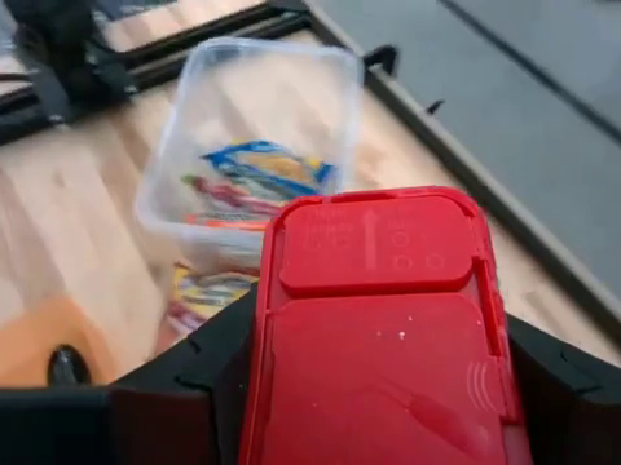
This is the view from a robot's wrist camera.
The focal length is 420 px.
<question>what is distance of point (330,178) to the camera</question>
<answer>54.4 centimeters.</answer>
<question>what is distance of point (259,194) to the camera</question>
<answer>44.1 centimeters.</answer>
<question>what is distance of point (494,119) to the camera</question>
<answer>180.0 centimeters.</answer>
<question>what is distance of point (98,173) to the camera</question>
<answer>56.8 centimeters.</answer>
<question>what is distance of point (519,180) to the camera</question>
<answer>163.7 centimeters.</answer>
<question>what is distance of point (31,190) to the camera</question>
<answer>55.3 centimeters.</answer>
